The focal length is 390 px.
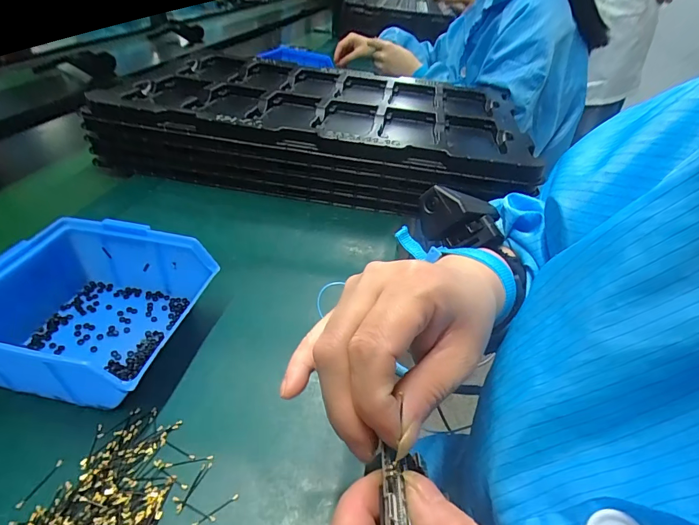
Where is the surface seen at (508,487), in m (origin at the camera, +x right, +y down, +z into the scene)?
(0.073, 0.103, 0.177)

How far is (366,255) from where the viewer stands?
1.375 ft

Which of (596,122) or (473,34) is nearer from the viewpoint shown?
(473,34)

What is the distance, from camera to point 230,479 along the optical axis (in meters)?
0.231

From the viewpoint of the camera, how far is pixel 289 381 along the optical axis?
0.578 ft

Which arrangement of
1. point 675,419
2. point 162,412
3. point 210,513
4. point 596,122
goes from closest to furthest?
point 675,419
point 210,513
point 162,412
point 596,122

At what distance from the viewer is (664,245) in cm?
16.0

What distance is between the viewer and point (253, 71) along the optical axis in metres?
0.669

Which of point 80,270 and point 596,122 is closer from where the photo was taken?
point 80,270

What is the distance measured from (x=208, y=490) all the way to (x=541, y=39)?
30.35 inches

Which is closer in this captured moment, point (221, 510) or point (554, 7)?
point (221, 510)

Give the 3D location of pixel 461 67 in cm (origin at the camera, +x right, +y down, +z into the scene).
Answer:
(24.0, -41.6, 83.0)

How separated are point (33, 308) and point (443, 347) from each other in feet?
1.084

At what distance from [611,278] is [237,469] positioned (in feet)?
0.750

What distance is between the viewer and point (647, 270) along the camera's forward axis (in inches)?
6.44

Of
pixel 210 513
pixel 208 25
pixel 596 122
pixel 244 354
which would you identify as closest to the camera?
pixel 210 513

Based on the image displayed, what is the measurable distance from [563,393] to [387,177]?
1.090ft

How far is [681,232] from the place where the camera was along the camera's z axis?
157mm

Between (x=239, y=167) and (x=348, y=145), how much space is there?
138 mm

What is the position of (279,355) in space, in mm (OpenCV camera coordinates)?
(-57, 75, 314)

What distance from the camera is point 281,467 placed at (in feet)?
0.784

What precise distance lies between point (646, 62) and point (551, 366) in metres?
1.687

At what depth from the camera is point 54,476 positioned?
227 mm
